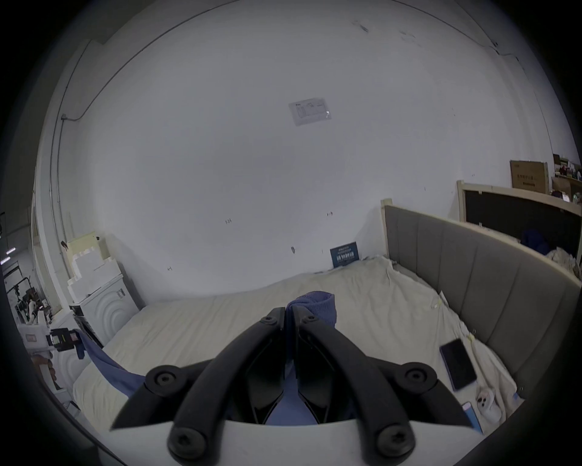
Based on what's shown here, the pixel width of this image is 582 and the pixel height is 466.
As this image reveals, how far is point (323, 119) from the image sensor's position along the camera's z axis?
87.3 cm

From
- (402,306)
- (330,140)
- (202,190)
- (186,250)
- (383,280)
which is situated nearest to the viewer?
(402,306)

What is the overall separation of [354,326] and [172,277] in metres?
1.319

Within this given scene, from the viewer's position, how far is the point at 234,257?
42.67 inches

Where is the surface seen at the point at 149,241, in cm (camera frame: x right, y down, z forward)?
(-113.1, 6.5, 106.9)

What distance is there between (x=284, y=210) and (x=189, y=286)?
94.2 centimetres

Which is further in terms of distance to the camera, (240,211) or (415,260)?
(240,211)

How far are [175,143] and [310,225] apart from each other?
1069 mm

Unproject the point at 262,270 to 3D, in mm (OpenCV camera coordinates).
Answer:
(-191, 240, 1101)

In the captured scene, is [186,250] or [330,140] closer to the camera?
[330,140]

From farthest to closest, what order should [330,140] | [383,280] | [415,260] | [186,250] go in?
[186,250], [330,140], [383,280], [415,260]

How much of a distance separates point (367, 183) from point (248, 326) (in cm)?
102.6

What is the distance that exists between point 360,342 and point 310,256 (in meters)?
0.654

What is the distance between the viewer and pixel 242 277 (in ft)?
3.659

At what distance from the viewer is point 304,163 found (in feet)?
3.095

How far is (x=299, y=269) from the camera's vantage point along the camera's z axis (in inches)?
43.20

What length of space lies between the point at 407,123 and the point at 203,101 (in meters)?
1.389

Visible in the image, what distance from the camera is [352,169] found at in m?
0.947

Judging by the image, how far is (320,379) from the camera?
2.44 inches

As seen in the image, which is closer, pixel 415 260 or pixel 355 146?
pixel 415 260

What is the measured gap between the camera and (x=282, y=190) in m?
0.982

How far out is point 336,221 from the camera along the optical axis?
3.356ft

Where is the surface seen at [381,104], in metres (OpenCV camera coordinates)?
(0.595, -0.854, 0.825)
